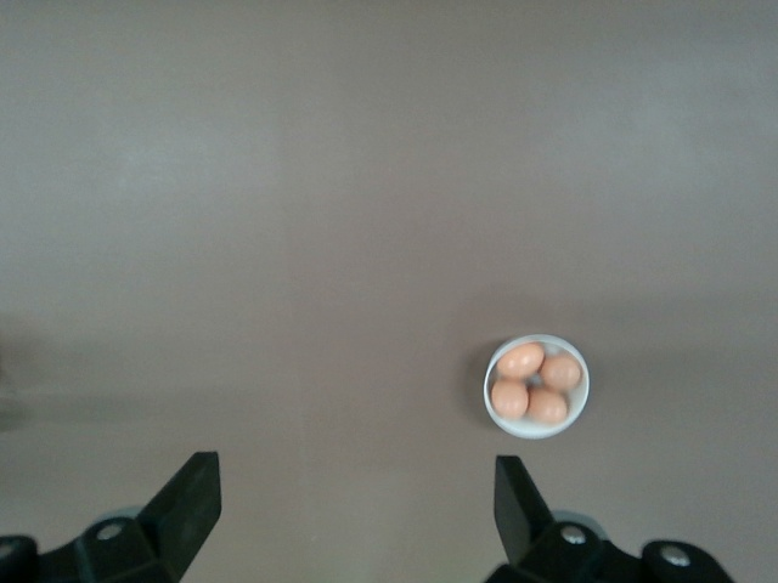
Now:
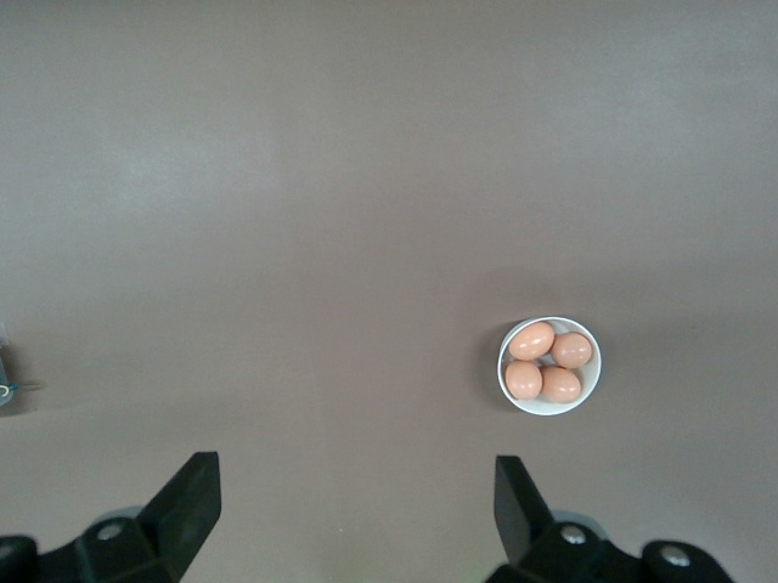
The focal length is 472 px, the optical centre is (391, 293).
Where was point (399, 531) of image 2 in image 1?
[373, 543]
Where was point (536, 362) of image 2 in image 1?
[524, 382]
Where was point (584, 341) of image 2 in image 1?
[573, 364]
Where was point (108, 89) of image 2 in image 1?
[112, 74]
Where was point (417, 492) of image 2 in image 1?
[394, 505]
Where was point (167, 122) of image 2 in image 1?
[168, 111]
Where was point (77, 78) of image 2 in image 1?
[81, 61]
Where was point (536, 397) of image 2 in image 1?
[521, 417]
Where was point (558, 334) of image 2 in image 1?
[548, 355]
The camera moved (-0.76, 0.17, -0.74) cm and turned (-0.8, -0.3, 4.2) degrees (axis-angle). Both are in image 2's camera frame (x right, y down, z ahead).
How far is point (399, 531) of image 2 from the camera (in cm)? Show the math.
Same point in image 1: (373, 543)
Lens distortion: small
Without the rotation = (373, 543) rotated by (0.8, 0.3, -4.2) degrees = (394, 535)
Parallax in x = 394 − 399 = -5 px, too small to triangulate
Estimated depth ≈ 62.9 cm
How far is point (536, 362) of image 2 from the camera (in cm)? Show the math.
Same point in image 1: (524, 382)
Lens distortion: small
Without the rotation = (524, 382) rotated by (0.8, 0.3, -4.2) degrees = (532, 365)
Parallax in x = 532 − 536 = -4 px, too small to triangulate
Estimated depth ≈ 56.1 cm
